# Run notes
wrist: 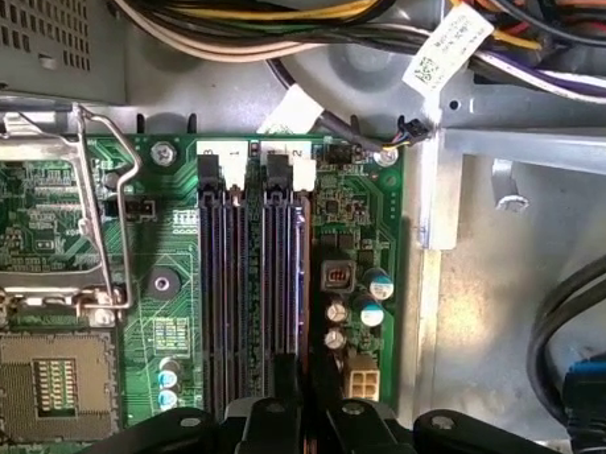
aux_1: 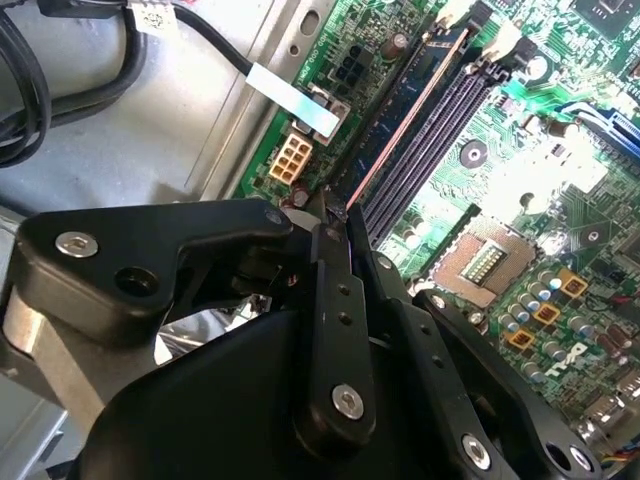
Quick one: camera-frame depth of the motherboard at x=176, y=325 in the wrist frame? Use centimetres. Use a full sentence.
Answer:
The estimated depth of the motherboard at x=176, y=325 in the wrist frame from the camera is 17.6 cm.
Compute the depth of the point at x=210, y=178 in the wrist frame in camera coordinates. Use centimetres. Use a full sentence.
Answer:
The point at x=210, y=178 in the wrist frame is at a depth of 15.3 cm.
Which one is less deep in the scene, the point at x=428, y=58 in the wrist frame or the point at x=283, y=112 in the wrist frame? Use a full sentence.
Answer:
When the point at x=428, y=58 in the wrist frame and the point at x=283, y=112 in the wrist frame are compared by distance to the camera, the closer is the point at x=428, y=58 in the wrist frame.
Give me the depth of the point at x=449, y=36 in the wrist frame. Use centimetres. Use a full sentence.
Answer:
Judging by eye, the point at x=449, y=36 in the wrist frame is 13.9 cm from the camera.
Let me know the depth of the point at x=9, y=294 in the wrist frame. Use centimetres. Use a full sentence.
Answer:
In camera coordinates, the point at x=9, y=294 in the wrist frame has a depth of 16.0 cm.
